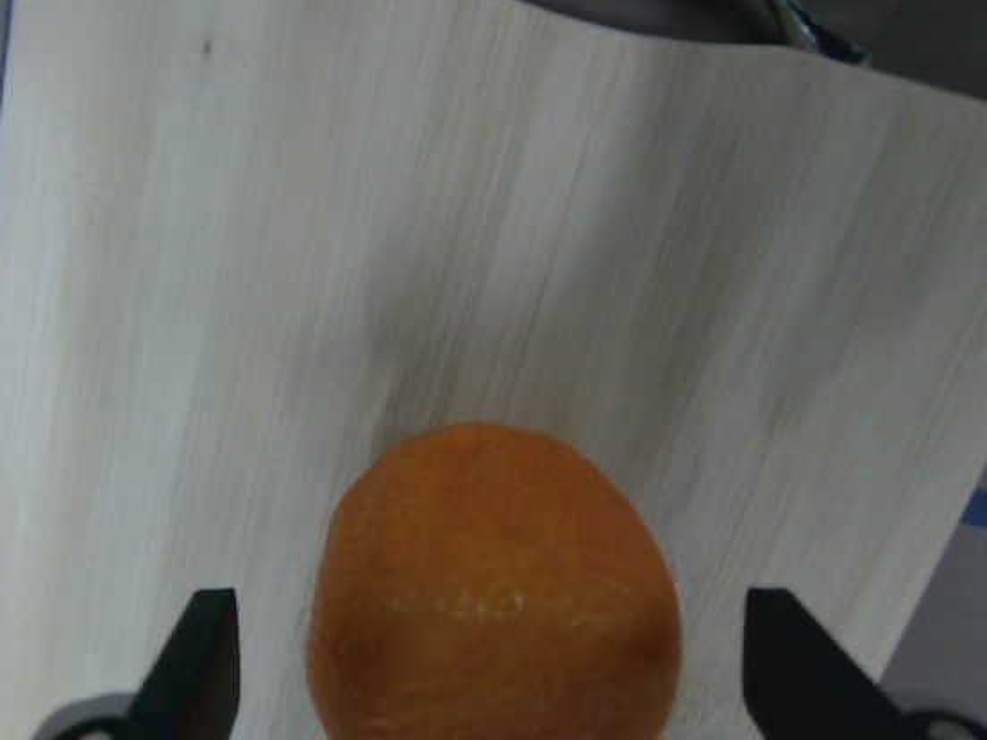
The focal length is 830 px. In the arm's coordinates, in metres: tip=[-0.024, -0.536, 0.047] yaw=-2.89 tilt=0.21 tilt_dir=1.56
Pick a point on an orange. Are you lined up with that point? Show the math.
Orange: at (496, 605)
Where the gripper would land: (483, 610)
Error right in the image ≈ 0.002 m
Error up in the image ≈ 0.018 m
Image right, in the arm's axes = (cos(yaw), sin(yaw)) = (cos(-2.89), sin(-2.89)) = (-0.969, -0.249)
Image up, in the arm's axes = (-sin(yaw), cos(yaw)) = (0.249, -0.969)
Move = error right · image right + error up · image up = 0.002 · (-0.969, -0.249) + 0.018 · (0.249, -0.969) = (0.003, -0.018) m
Goal = tip + move = (-0.024, -0.536) + (0.003, -0.018) = (-0.021, -0.554) m
Distance to move = √(0.003² + (-0.018)²) = 0.018 m
Lined up (within 0.02 m)? 0.018 < 0.02, so yes
